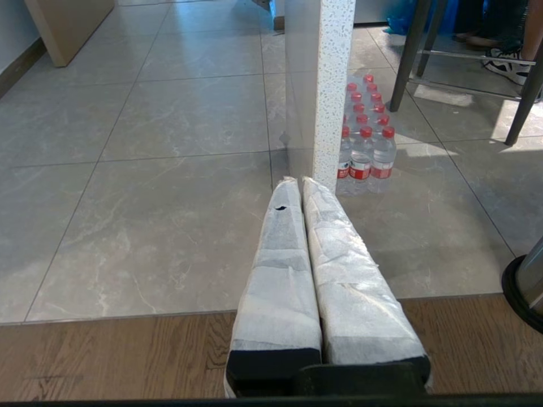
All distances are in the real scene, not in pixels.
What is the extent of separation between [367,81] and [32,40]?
1.802m

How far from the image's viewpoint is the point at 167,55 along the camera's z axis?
1.937 metres

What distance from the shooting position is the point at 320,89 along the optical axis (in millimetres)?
500

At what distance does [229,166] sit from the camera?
1245 millimetres

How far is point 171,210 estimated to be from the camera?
1.101 meters

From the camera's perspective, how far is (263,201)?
3.645 ft

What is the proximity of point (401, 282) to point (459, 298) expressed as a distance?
13.4 centimetres

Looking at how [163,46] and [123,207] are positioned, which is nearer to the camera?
[123,207]

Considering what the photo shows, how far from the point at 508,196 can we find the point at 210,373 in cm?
97.9

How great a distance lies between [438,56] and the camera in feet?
5.967

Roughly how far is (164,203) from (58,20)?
4.487 ft

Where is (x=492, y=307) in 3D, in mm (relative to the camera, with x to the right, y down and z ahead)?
(509, 242, 844)

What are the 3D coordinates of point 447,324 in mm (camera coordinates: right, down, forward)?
(394, 271, 818)

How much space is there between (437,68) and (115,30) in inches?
73.52

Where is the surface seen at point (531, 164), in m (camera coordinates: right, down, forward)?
(0.842, -0.125, 1.195)

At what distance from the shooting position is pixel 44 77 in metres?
1.799

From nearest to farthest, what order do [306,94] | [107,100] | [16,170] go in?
[306,94], [16,170], [107,100]

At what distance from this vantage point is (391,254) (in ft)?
3.149

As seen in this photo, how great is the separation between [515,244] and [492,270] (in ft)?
0.403

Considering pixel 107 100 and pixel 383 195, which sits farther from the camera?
pixel 107 100

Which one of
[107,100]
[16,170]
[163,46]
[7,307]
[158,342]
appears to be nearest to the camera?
[158,342]

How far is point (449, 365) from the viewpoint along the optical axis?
75.5 cm

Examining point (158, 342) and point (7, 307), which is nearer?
point (158, 342)
